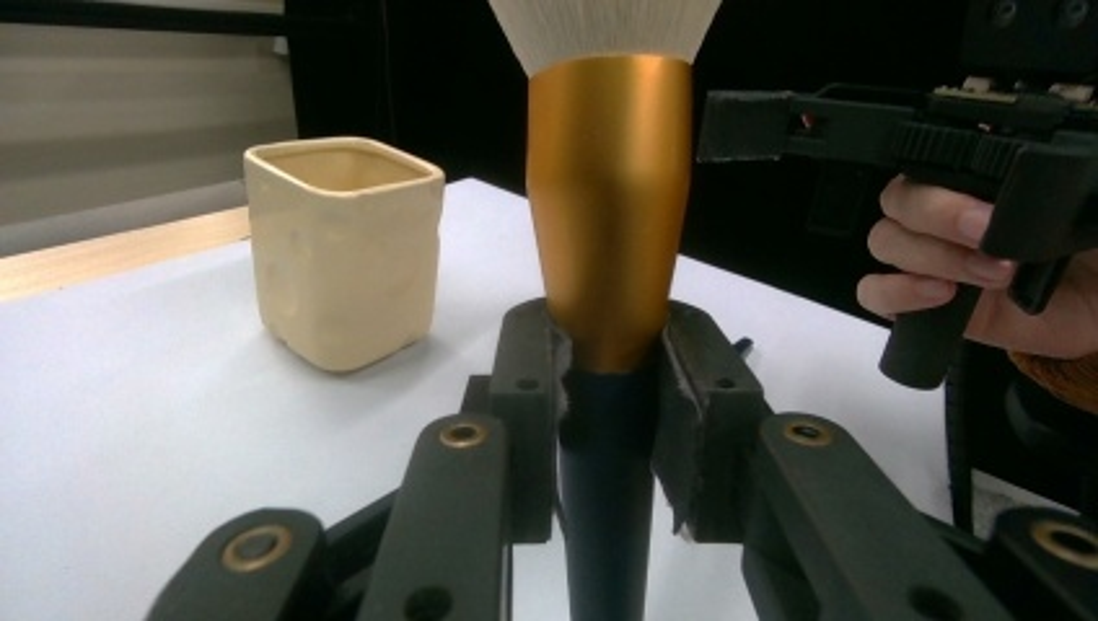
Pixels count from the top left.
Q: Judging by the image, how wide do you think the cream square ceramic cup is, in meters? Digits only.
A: 0.10
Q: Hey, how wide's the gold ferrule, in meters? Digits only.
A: 0.02
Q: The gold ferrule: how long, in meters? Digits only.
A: 0.04
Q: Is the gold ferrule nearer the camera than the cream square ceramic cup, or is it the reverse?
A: gold ferrule
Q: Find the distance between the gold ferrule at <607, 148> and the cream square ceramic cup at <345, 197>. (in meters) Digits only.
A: 0.22
